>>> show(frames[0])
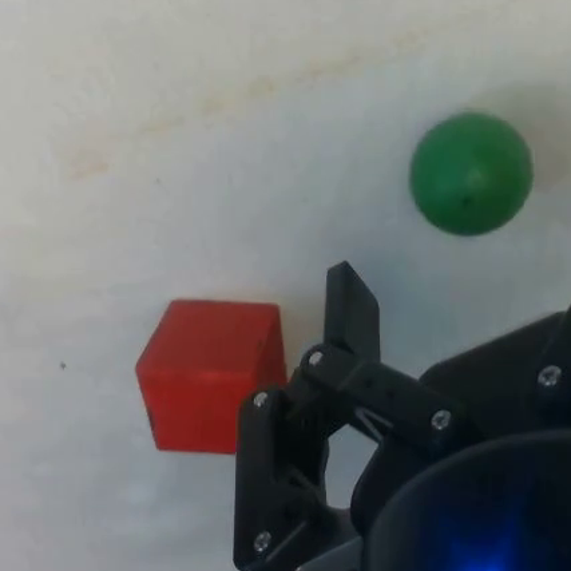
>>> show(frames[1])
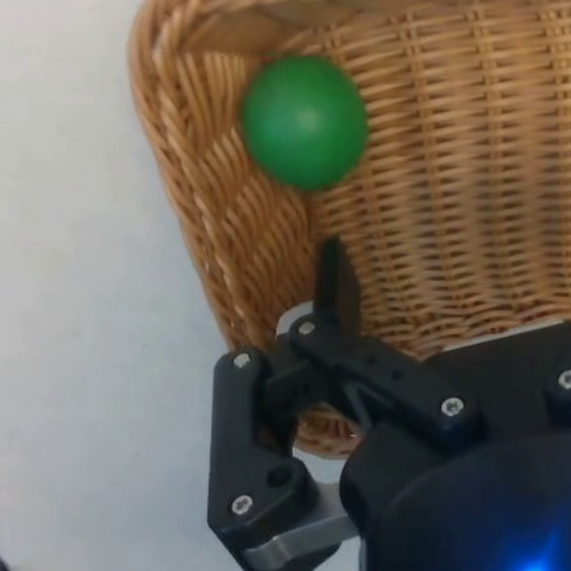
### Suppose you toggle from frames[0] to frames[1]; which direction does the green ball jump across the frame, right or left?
Left.

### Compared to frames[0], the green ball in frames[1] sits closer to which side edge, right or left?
Left.

